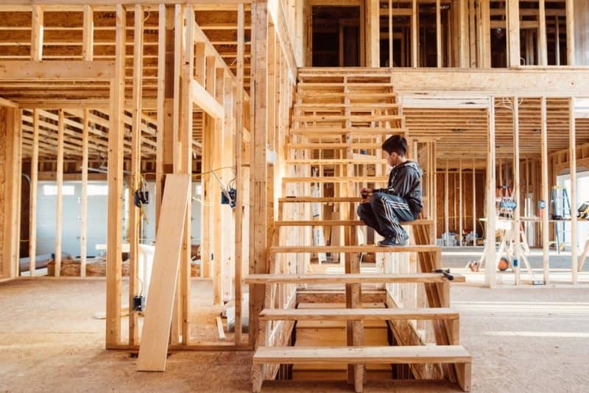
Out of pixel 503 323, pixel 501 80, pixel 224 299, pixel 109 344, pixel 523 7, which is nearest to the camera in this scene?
pixel 109 344

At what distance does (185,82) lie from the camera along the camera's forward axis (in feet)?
11.4

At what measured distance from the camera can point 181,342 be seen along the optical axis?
3.41m

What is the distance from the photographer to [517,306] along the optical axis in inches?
202

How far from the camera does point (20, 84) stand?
6406 millimetres

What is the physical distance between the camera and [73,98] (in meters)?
7.25

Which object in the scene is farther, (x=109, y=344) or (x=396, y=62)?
(x=396, y=62)

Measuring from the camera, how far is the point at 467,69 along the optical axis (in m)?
6.87

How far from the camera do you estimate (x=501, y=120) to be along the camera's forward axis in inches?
352

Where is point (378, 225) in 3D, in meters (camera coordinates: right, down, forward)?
(0.69, 0.24, 3.54)

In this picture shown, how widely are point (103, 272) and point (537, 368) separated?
23.6 ft

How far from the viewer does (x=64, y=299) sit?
17.7ft

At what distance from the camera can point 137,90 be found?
11.5ft

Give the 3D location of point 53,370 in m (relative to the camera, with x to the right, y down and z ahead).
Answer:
(-1.64, 1.19, 2.94)

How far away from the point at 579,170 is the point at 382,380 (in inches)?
490

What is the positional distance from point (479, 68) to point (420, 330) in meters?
5.28

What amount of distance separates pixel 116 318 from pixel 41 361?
565 millimetres

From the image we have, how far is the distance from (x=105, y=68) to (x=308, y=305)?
355 cm

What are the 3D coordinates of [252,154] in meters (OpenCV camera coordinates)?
(-0.35, -0.34, 3.56)

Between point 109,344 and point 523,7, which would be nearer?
point 109,344

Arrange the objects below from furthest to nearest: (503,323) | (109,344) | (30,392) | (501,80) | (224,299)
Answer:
(501,80) > (224,299) > (503,323) > (109,344) > (30,392)

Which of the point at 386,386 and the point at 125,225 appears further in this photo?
the point at 125,225

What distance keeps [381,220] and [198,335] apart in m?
1.94
